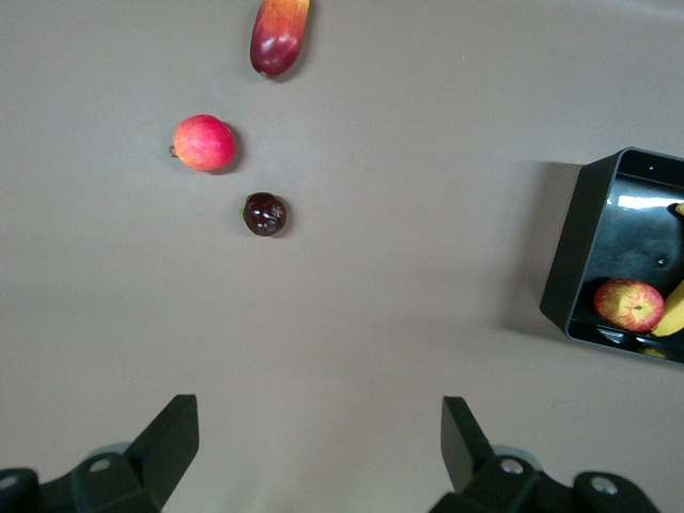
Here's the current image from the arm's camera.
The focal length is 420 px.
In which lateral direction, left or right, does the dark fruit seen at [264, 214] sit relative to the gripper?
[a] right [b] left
[b]

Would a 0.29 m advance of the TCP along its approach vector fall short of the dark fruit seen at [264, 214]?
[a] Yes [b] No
[a]

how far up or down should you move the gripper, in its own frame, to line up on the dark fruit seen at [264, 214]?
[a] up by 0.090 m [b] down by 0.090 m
[a]

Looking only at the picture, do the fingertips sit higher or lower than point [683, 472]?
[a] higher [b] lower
[a]

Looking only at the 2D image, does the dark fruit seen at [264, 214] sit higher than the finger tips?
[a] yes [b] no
[a]

